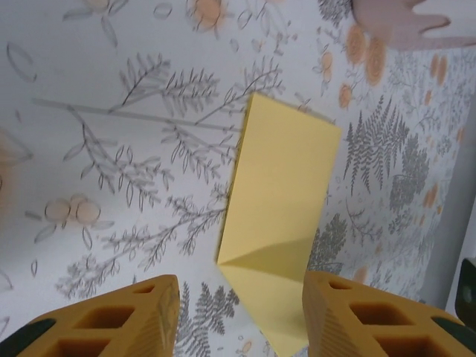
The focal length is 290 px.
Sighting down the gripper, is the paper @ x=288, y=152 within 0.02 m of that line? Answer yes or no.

No.

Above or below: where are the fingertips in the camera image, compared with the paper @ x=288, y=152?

Below.

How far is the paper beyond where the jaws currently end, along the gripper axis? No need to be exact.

0.11 m.

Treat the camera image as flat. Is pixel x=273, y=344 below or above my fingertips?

Below.

